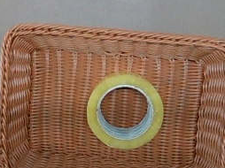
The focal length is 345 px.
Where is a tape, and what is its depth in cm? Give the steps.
Position in the image: (92, 114)
Endpoints: (97, 84), (152, 139)
Size in the image = √((152 − 97)² + (139 − 84)²) = 78 px
Physical size ≈ 11.2 cm
Depth = focal length × physical size / size in the image = 345 × 11.2 / 78 = 49.5 cm
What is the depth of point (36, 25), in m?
0.50
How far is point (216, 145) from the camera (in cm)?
50.4
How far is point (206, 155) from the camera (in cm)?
52.5
